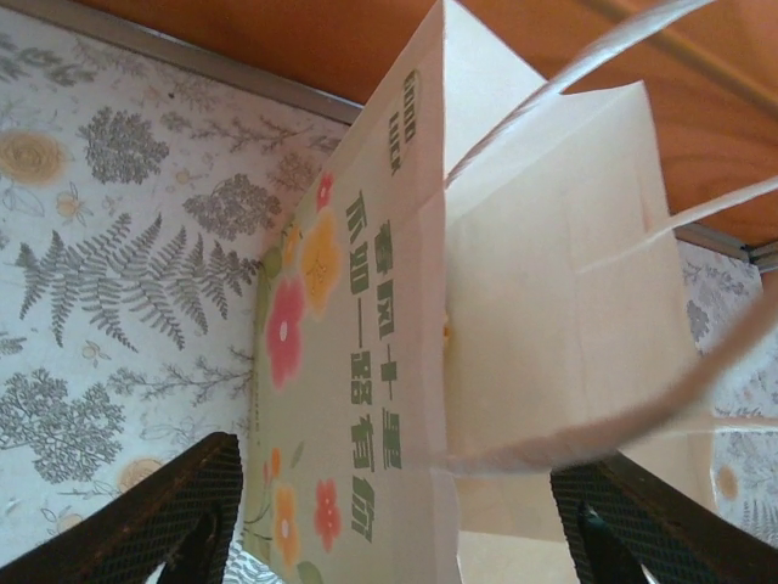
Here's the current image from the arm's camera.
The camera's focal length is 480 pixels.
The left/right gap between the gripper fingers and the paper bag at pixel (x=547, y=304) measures seventy-three millimetres right.
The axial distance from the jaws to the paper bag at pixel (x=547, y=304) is one hundred thirty-two millimetres.
